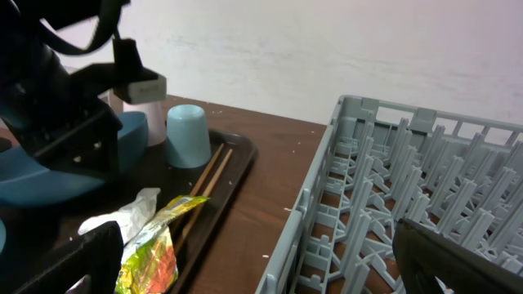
Query: Is the pale blue-white bowl at pixel x=35, y=187 at a distance of less than 400 millimeters from the tips of the gripper fingers?
(A) No
(B) Yes
Result: (B) Yes
Query: By how much should the gripper move forward to bring its tips level with the black tray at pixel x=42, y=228?
(A) 162 millimeters
(B) 64 millimeters
(C) 102 millimeters
Result: (A) 162 millimeters
Query: For the next grasp on the black tray, shift left or shift right?
(A) left
(B) right
Result: (A) left
